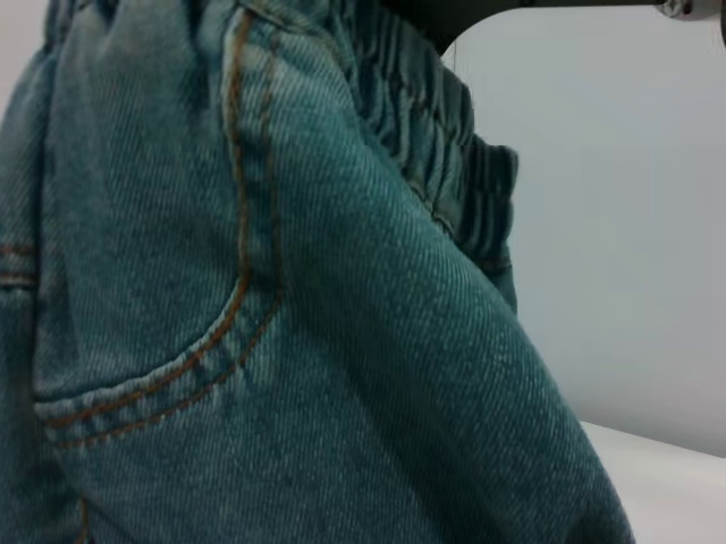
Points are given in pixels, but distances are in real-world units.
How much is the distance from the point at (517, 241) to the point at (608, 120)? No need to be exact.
15 cm
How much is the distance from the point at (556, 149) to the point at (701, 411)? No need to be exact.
29 cm
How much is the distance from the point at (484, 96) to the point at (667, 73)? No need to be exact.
20 cm
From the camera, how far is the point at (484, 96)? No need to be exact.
78 cm
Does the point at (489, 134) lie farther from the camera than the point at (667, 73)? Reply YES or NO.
YES
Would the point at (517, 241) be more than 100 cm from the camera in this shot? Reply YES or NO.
NO
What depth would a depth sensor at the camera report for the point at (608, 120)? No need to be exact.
68 cm
